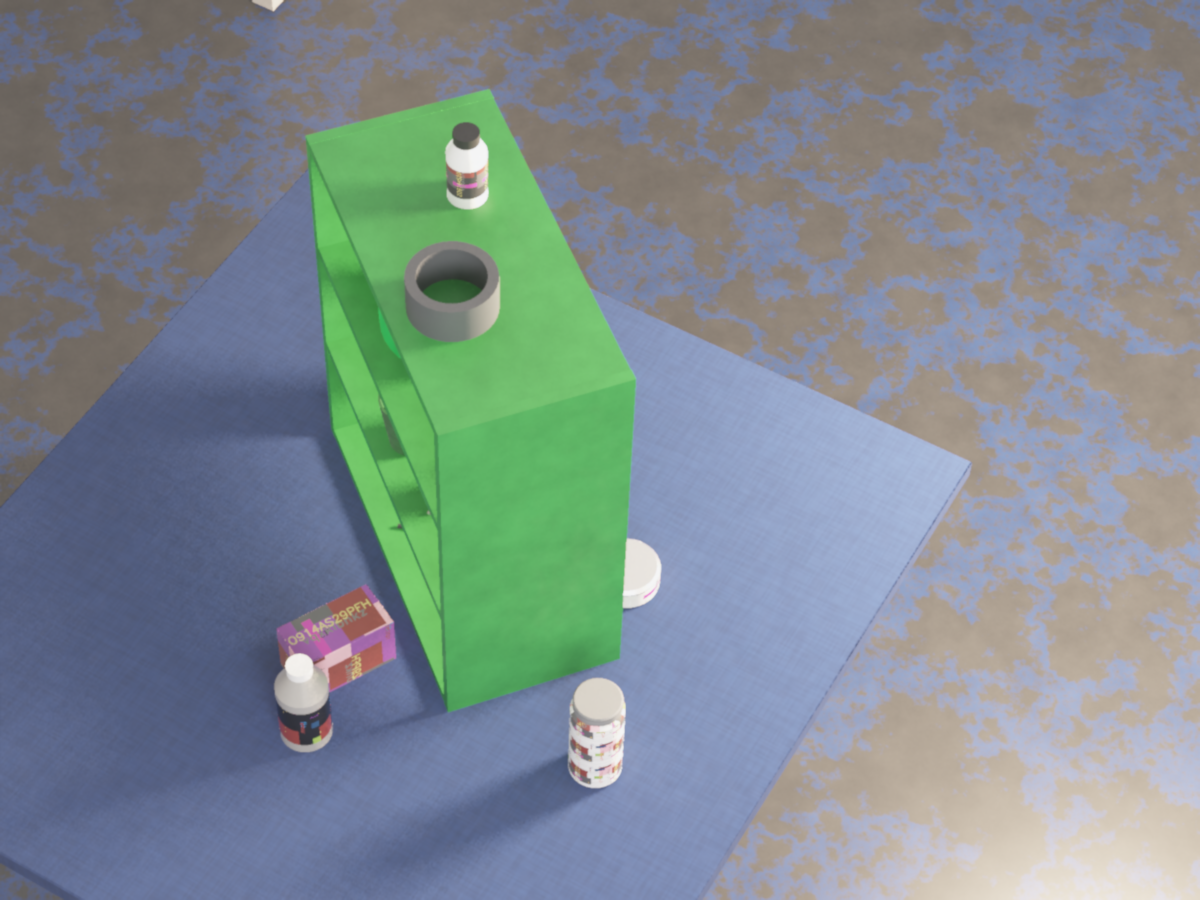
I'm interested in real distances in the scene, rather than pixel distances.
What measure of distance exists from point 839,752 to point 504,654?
0.951m

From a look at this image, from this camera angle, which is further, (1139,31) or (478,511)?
(1139,31)

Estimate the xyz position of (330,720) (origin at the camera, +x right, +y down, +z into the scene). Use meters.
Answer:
(-0.313, 0.314, 3.082)

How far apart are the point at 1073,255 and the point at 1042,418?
1.199 ft

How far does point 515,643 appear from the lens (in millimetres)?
3068

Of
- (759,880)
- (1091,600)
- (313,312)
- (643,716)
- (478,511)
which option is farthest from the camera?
(1091,600)

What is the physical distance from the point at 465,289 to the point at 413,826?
2.097ft

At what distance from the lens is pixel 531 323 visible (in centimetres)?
280.5

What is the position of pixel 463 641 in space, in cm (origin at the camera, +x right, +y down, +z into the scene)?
(-15.6, 21.8, 302.3)

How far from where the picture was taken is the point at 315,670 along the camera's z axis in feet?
9.923

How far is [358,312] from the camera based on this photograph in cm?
303.4

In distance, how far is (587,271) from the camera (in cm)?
444.4

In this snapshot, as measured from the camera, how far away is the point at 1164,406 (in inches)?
169.22

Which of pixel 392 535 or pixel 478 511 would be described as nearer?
pixel 478 511

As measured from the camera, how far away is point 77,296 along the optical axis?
438.1 cm

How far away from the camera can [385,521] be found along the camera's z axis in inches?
129.11

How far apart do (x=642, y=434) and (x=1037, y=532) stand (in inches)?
38.81
